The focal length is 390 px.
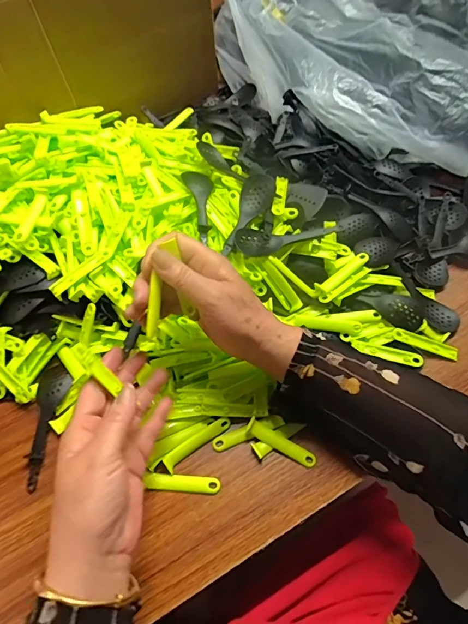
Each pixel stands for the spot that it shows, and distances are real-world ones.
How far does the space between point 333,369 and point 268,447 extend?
112 millimetres

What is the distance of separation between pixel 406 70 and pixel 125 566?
619mm

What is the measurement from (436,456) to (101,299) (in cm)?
36.1

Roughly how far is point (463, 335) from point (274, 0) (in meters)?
0.581

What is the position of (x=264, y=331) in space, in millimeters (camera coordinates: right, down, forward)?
(27, 17, 345)

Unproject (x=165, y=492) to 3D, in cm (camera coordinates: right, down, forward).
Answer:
(-6.6, 17.5, 38.2)

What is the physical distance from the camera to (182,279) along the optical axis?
0.335m

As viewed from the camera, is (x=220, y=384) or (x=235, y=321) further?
(x=220, y=384)

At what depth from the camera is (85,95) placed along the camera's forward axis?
1.974 ft

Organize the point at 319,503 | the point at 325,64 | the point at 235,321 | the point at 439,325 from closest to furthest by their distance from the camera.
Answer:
the point at 235,321, the point at 319,503, the point at 439,325, the point at 325,64

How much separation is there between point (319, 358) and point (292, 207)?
0.214 meters

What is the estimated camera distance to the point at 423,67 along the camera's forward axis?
0.493m

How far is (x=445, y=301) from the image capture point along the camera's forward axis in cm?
47.5

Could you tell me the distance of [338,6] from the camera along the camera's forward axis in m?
0.600

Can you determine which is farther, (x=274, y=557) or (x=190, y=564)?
(x=274, y=557)

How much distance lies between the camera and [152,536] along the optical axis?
0.363 metres

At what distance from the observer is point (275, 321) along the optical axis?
1.175ft

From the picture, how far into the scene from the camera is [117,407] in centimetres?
31.1

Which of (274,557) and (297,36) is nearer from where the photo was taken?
(274,557)

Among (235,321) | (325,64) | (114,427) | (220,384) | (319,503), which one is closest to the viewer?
(114,427)

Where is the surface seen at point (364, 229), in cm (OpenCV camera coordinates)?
(16.1, -10.2, 48.8)

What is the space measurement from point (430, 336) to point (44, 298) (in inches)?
17.24

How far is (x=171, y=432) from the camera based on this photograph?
15.75 inches
